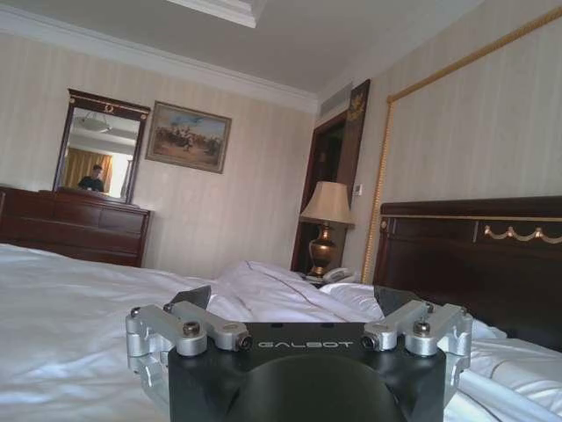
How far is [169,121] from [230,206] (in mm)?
1079

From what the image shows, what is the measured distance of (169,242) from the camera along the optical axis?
3583 mm

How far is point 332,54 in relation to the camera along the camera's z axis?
307.1 cm

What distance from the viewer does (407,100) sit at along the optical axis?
7.588ft

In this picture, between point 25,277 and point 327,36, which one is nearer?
point 25,277

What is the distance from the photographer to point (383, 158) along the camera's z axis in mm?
2465

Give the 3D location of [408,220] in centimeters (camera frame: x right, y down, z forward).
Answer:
(76.9, 4.0, 200.4)

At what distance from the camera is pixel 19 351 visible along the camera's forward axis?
2.063ft

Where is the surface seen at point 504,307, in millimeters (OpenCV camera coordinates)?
(907, 374, 1359)

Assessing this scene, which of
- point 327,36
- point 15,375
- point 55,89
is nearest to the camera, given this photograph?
point 15,375

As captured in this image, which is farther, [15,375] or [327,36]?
[327,36]

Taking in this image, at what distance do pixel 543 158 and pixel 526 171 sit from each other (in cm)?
8.0

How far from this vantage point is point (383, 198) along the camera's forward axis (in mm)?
2384

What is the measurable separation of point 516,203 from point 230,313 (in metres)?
1.188

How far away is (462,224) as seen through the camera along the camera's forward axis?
1.617m

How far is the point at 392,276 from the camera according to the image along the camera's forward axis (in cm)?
207.3

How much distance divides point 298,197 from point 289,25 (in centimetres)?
181.9

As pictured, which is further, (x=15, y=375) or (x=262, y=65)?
(x=262, y=65)

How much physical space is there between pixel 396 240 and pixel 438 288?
446mm

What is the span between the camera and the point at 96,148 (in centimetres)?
334.7

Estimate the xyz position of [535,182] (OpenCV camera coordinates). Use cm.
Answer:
(103.5, -12.4, 136.5)

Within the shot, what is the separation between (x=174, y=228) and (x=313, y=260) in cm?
166.8

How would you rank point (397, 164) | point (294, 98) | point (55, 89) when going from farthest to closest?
point (294, 98) > point (55, 89) > point (397, 164)
